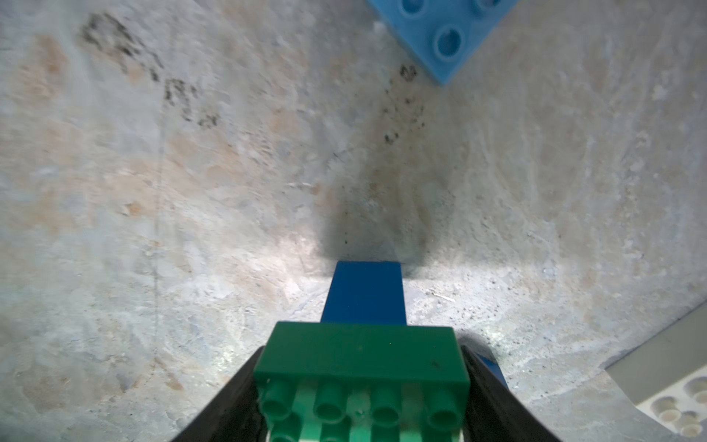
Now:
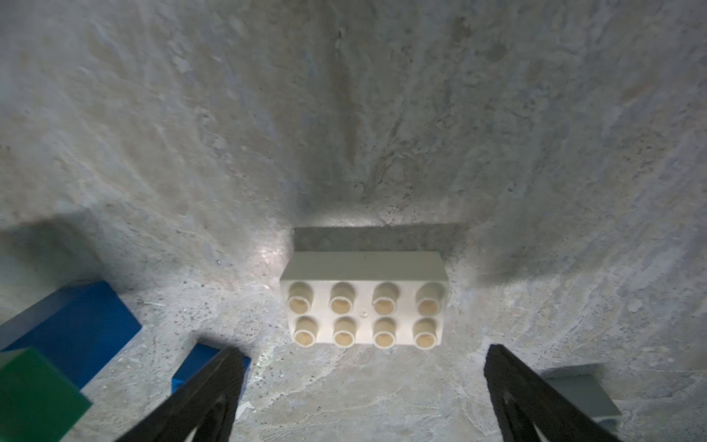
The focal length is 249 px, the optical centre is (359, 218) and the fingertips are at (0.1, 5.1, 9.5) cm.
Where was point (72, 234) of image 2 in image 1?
[416, 216]
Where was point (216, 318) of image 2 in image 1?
[496, 321]
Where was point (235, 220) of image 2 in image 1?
[593, 235]
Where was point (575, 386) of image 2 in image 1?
out of view
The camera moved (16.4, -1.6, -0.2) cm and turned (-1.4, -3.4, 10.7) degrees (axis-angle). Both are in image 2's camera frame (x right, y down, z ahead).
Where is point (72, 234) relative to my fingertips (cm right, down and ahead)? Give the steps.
In image 1: (416, 216)
Lens distortion: small
Without the rotation = (416, 216) rotated by (1.4, 3.4, -10.7) degrees = (430, 198)
Disparity in x = 430 − 72 = 358 px
Pixels from centre = 430 − 359 = 71 px
Depth = (focal length × move right − pixels from centre × move ahead) / disparity = (249 × 16.4 − 71 × (-0.2)) / 358 = (4083.6 − (-14.2)) / 358 = 4097.8 / 358 = 11.4 cm
Right of the camera = (x − centre x) × depth / focal length = (72 − 359) × 11.4 / 249 = -13.1 cm
Down from the camera = (y − centre y) × depth / focal length = (234 − 218) × 11.4 / 249 = 0.7 cm
Offset = (right, down, depth) − fingertips = (-13.1, 0.7, 11.4) − (0.1, 5.1, 9.5) = (-13.2, -4.4, 1.9) cm
Would the fingertips close on that exact spot? no
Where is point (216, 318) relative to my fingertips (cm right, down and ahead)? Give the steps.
In image 1: (496, 321)
Lens distortion: small
Without the rotation = (496, 321) rotated by (1.4, 3.4, -10.7) degrees = (532, 288)
Disparity in x = 532 − 216 = 316 px
Pixels from centre = 532 − 359 = 173 px
Depth = (focal length × move right − pixels from centre × move ahead) / disparity = (249 × 16.4 − 173 × (-0.2)) / 316 = (4083.6 − (-34.6)) / 316 = 4118.2 / 316 = 13.0 cm
Right of the camera ≈ -7.5 cm
Down from the camera ≈ 4.9 cm
Offset = (right, down, depth) − fingertips = (-7.5, 4.9, 13.0) − (0.1, 5.1, 9.5) = (-7.6, -0.2, 3.5) cm
Would the fingertips close on that exact spot? no
